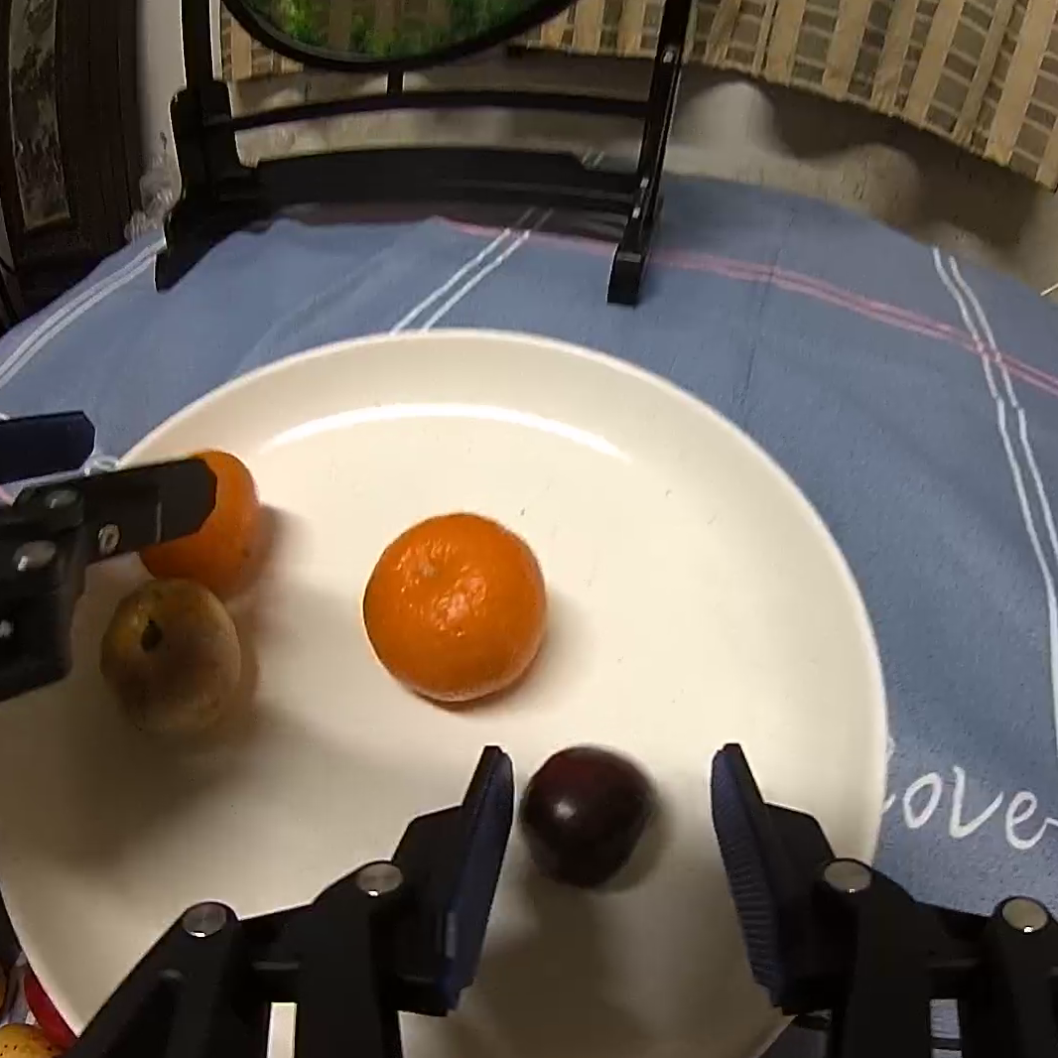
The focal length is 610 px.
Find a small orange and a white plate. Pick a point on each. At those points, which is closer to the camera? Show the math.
Small orange: at (455, 598), depth ≈ 13.4 cm
White plate: at (709, 616), depth ≈ 17.5 cm
Depths: 13.4 < 17.5
Answer: small orange
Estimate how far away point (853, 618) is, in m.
0.152
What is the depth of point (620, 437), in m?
0.200
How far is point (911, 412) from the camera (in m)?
0.254
